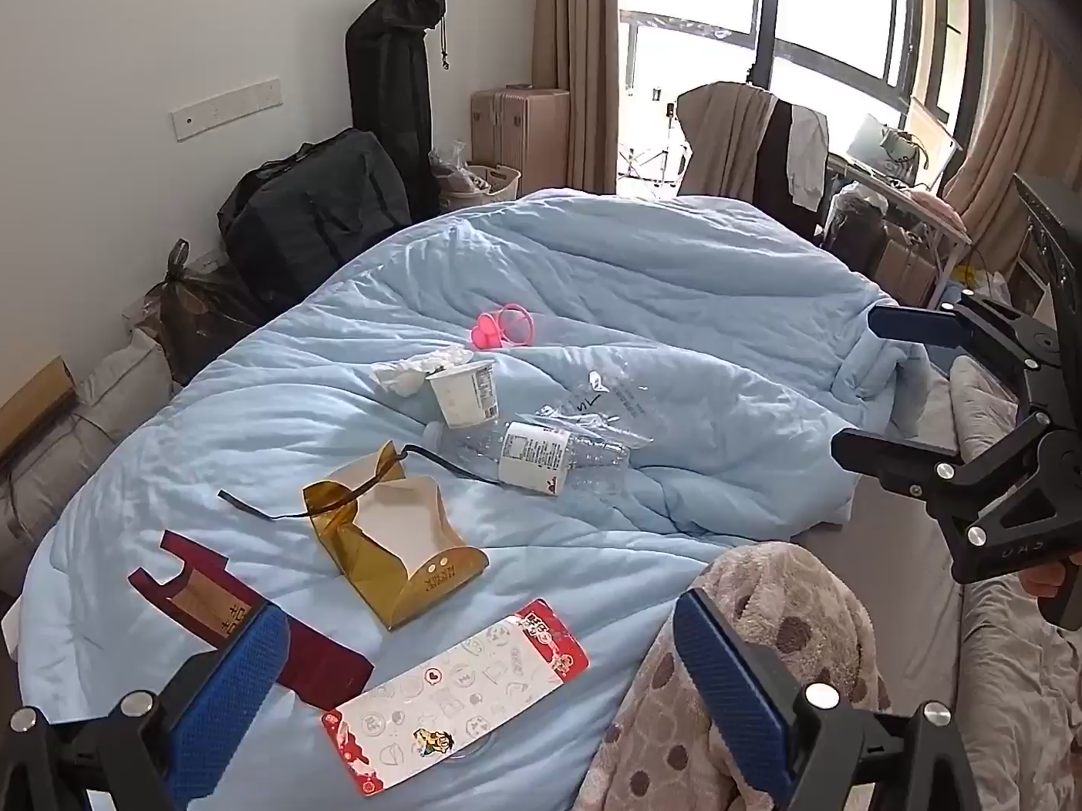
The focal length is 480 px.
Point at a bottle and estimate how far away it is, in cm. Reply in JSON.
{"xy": [522, 455], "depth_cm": 44.3}
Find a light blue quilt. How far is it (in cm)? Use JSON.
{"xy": [741, 326], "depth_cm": 56.9}
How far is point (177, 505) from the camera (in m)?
0.38
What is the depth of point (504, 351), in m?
0.54
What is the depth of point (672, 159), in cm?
215.6
